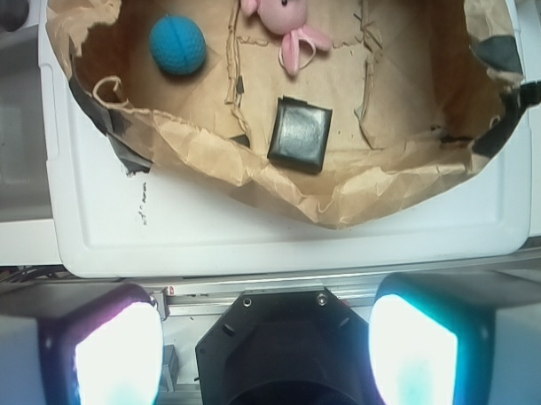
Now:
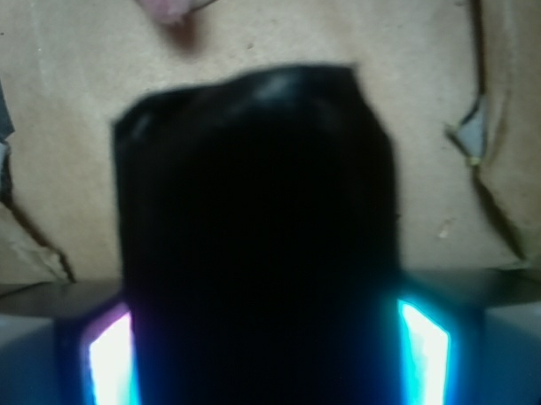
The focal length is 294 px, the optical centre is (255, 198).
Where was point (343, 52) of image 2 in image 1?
[329, 89]
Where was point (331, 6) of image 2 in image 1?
[328, 77]
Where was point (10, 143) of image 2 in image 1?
[247, 96]
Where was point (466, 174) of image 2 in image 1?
[357, 122]
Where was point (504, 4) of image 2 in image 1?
[374, 80]
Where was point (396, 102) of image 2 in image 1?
[341, 102]
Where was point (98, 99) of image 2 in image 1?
[271, 90]
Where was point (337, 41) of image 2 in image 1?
[328, 86]
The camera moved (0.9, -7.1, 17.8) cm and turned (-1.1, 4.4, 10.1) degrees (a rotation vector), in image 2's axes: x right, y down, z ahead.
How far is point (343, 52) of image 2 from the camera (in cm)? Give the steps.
Same point in image 1: (329, 89)
Lens distortion: small
With the camera's turn undone = (329, 89) rotated by (1.1, -4.4, -10.1) degrees = (286, 75)
Disparity in x = 286 - 343 = -57 px
Pixels from centre = 286 - 255 = 31 px
Depth = (focal length * move right - pixels from centre * move ahead) / disparity = (294 * 0.9 - 31 * 17.8) / (-57) = (264.6 - 551.8) / (-57) = -287.2 / (-57) = 5.0 cm
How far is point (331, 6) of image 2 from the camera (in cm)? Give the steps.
Same point in image 1: (328, 77)
Lens distortion: too large to triangulate
Depth by eye ≈ 5.2 cm
